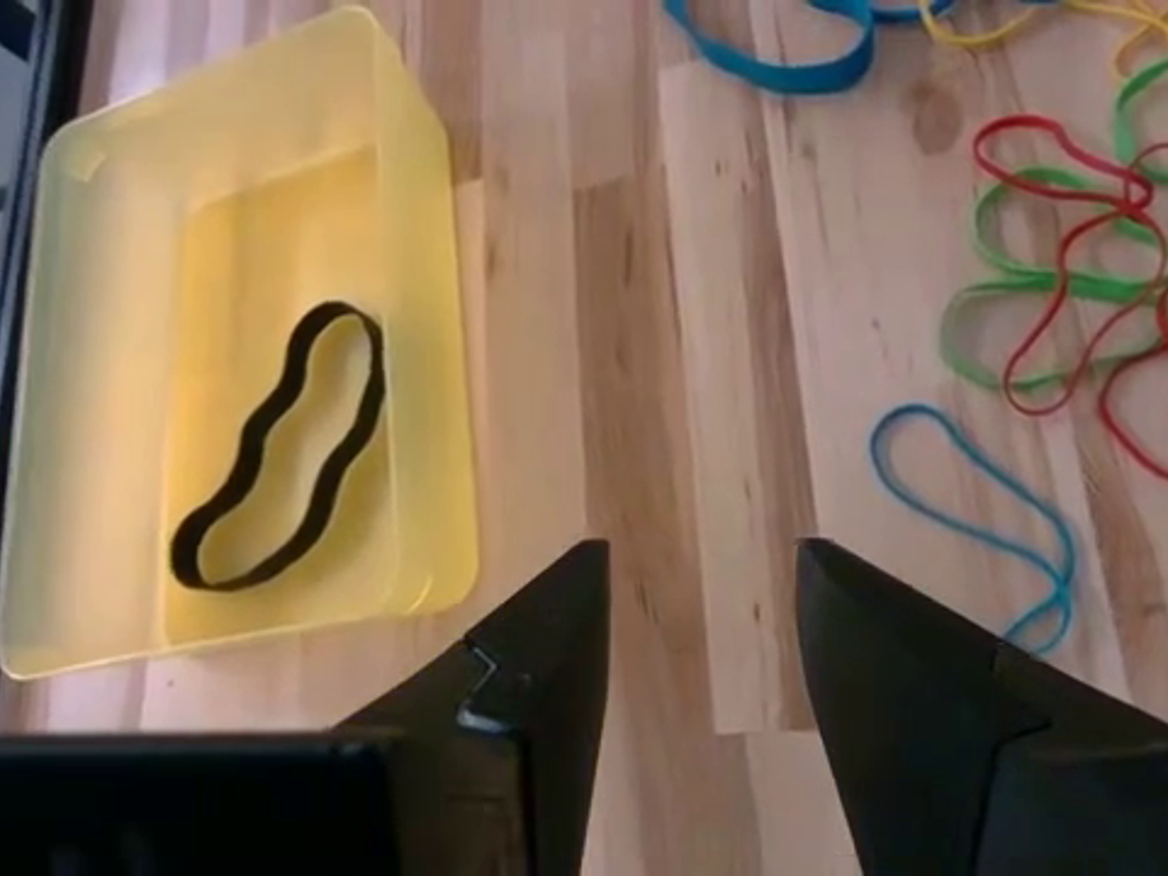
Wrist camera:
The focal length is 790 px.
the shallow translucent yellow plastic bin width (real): 19.9 centimetres
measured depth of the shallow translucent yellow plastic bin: 41.2 centimetres
